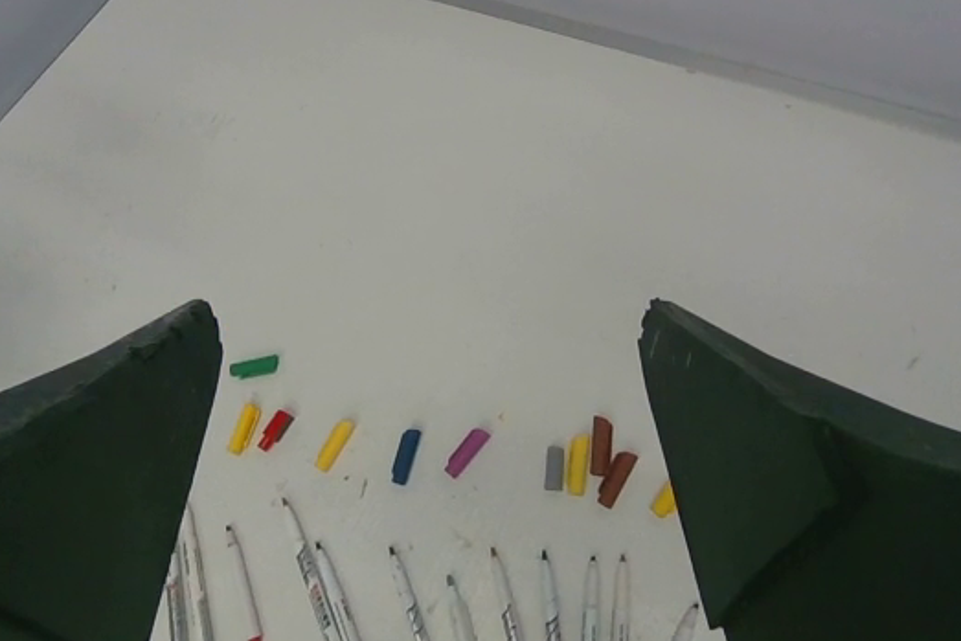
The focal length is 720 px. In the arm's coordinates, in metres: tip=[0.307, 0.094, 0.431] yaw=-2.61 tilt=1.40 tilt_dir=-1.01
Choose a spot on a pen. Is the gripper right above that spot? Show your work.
Pen: at (405, 590)
Going straight down, the gripper lands at: (548, 538)
Gap right in the image ≈ -0.103 m
Gap up in the image ≈ -0.033 m
Image right, in the arm's axes = (cos(yaw), sin(yaw)) = (cos(-2.61), sin(-2.61)) = (-0.862, -0.507)
Image up, in the arm's axes = (-sin(yaw), cos(yaw)) = (0.507, -0.862)
Move = gap right × image right + gap up × image up = -0.103 × (-0.862, -0.507) + (-0.033) × (0.507, -0.862) = (0.072, 0.081) m
New position = tip + move = (0.307, 0.094) + (0.072, 0.081) = (0.379, 0.175) m
Distance to move = √(0.072² + 0.081²) = 0.108 m
Lined up (within 0.02 m)? 0.108 ≥ 0.02, so no
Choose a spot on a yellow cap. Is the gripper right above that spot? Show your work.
Yellow cap: at (344, 430)
Going straight down, the gripper lands at: (548, 538)
Gap right in the image ≈ -0.155 m
Gap up in the image ≈ 0.082 m
Image right, in the arm's axes = (cos(yaw), sin(yaw)) = (cos(-2.61), sin(-2.61)) = (-0.862, -0.507)
Image up, in the arm's axes = (-sin(yaw), cos(yaw)) = (0.507, -0.862)
Move = gap right × image right + gap up × image up = -0.155 × (-0.862, -0.507) + 0.082 × (0.507, -0.862) = (0.175, 0.008) m
New position = tip + move = (0.307, 0.094) + (0.175, 0.008) = (0.482, 0.102) m
Distance to move = √(0.175² + 0.008²) = 0.175 m
Lined up (within 0.02 m)? 0.175 ≥ 0.02, so no
